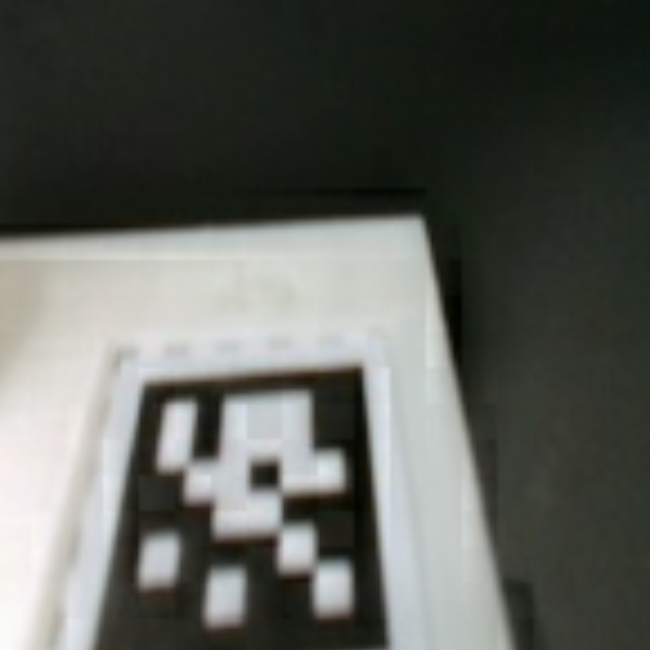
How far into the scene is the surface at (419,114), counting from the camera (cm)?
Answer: 8.3 cm
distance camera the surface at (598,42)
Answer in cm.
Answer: 8.2 cm
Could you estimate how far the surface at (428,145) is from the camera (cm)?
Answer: 8.4 cm
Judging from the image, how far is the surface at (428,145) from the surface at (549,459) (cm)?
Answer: 3.1 cm
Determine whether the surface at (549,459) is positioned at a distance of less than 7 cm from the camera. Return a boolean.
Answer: false
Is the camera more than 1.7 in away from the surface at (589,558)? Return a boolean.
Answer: true
